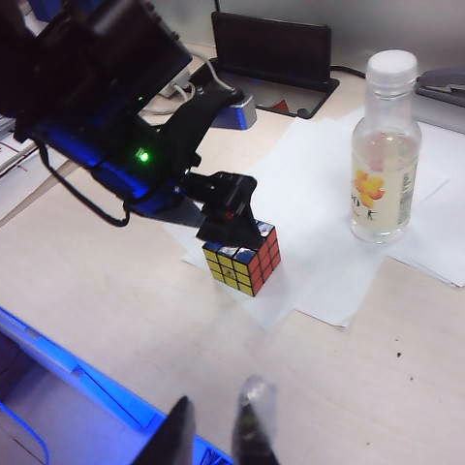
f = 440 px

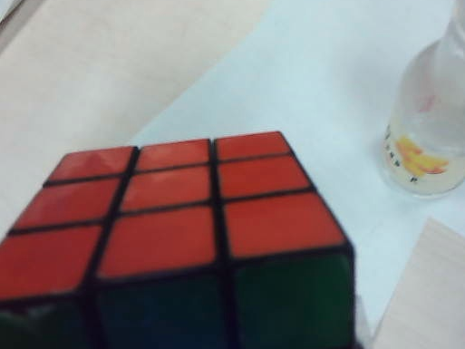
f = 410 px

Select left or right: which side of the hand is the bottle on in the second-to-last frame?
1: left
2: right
2
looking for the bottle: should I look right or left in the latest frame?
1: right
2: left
1
